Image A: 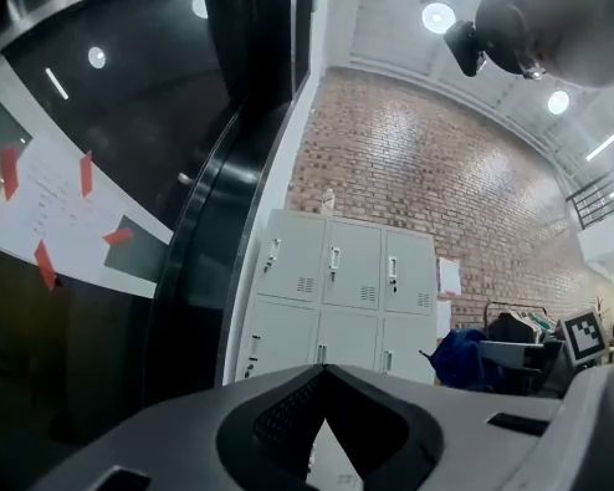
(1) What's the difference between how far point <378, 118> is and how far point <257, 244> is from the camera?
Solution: Estimated 0.98 meters.
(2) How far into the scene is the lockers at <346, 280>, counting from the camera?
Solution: 0.83 meters, roughly.
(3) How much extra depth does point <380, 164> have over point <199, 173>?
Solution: By about 0.88 meters.
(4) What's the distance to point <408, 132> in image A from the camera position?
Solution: Close to 1.82 meters.
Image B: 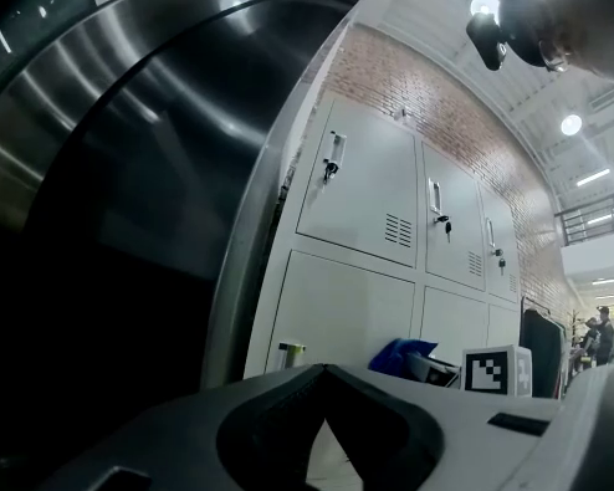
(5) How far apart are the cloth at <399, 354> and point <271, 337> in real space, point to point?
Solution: About 0.22 meters apart.
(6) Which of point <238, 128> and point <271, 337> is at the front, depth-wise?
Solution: Point <238, 128>, I think.
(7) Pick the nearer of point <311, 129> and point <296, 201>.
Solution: I'd say point <296, 201>.
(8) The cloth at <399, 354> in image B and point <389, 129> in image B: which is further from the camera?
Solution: Point <389, 129> in image B is the more distant one.
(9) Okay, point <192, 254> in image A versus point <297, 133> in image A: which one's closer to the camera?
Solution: I'd say point <192, 254> in image A.
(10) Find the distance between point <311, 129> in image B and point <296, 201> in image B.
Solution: About 0.19 meters, straight-line.
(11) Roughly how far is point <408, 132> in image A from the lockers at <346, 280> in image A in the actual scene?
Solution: roughly 2.01 meters
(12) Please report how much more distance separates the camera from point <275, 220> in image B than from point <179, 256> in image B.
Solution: Point <275, 220> in image B is farther by 0.22 meters.
